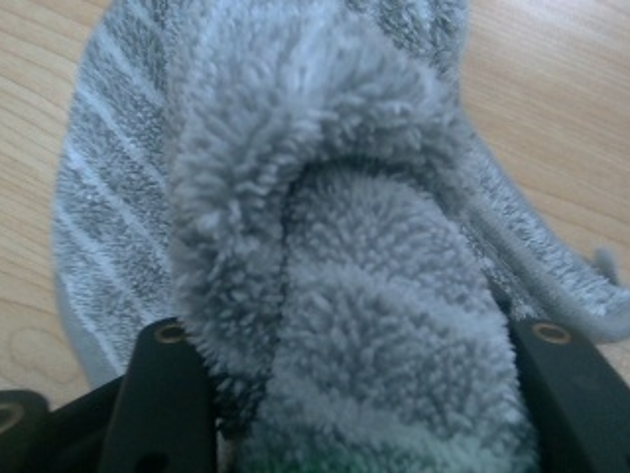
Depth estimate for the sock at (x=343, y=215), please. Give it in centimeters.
7.1 centimeters
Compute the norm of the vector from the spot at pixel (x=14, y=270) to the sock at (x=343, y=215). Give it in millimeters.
119 millimeters
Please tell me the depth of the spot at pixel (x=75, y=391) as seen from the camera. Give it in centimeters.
10.9 centimeters
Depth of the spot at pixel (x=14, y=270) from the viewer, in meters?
0.132 meters
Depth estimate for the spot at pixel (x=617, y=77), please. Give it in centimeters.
17.1 centimeters
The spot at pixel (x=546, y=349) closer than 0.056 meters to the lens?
No
